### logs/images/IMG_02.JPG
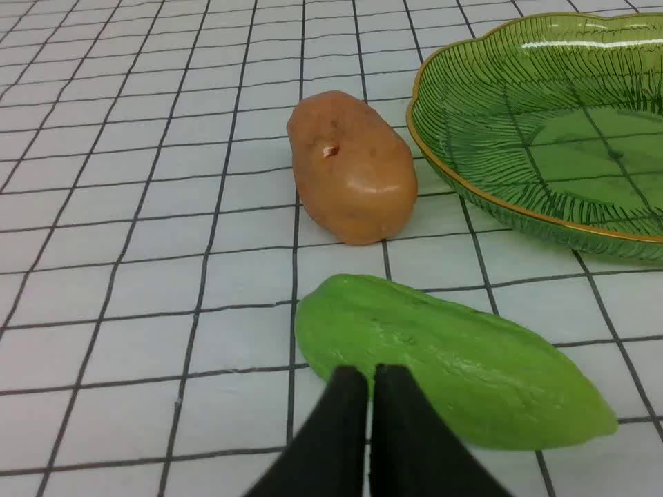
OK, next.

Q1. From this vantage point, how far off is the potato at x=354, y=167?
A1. approximately 0.297 m

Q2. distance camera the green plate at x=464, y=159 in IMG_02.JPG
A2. approximately 0.380 m

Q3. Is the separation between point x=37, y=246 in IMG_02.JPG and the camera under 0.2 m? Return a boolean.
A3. false

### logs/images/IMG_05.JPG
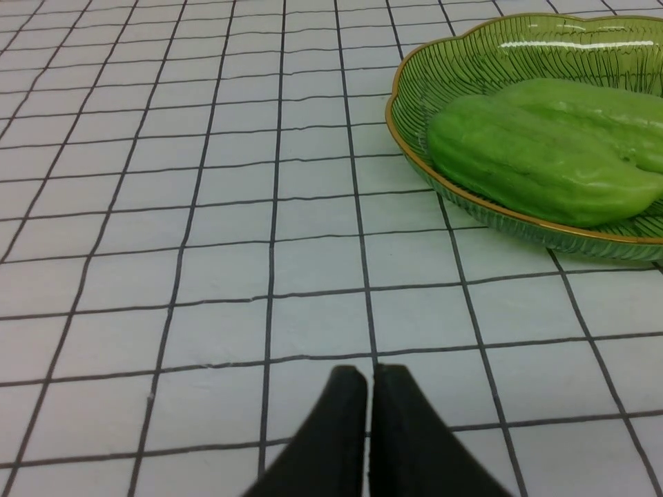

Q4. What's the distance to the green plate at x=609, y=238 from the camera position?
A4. approximately 0.273 m

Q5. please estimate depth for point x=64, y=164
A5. approximately 0.409 m

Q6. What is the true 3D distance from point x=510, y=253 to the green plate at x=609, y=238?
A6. approximately 0.056 m

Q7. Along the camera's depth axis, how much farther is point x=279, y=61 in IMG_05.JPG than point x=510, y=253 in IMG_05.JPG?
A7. approximately 0.182 m

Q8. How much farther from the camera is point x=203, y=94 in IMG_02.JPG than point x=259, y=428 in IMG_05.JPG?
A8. 0.233 m

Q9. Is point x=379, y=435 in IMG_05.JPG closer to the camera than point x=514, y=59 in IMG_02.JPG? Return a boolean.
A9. true

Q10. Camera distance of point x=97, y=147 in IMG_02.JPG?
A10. approximately 0.439 m

